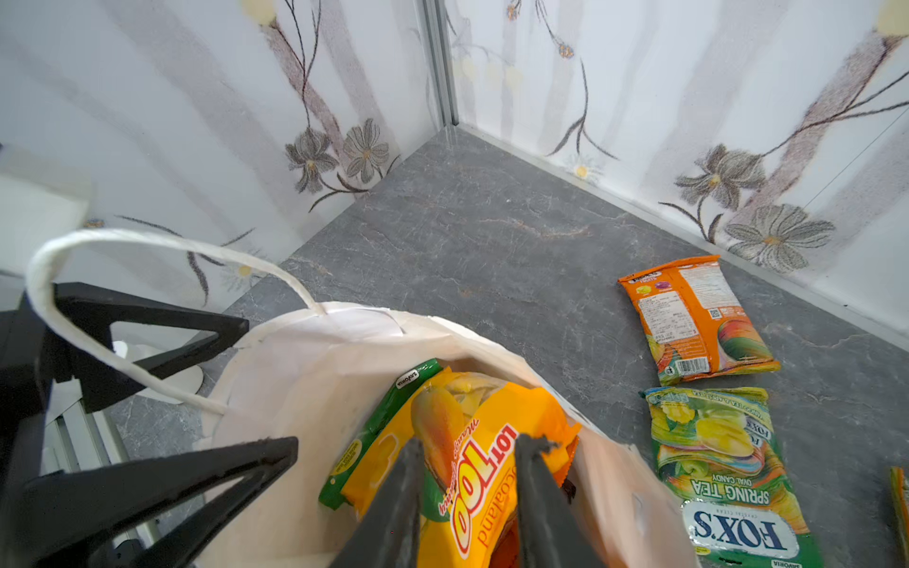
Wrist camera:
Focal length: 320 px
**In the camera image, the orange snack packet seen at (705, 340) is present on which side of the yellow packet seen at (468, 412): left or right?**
right

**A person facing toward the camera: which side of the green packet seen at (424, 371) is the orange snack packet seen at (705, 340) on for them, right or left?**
left

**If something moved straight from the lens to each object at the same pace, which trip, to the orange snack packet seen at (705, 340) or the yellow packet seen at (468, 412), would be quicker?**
the yellow packet

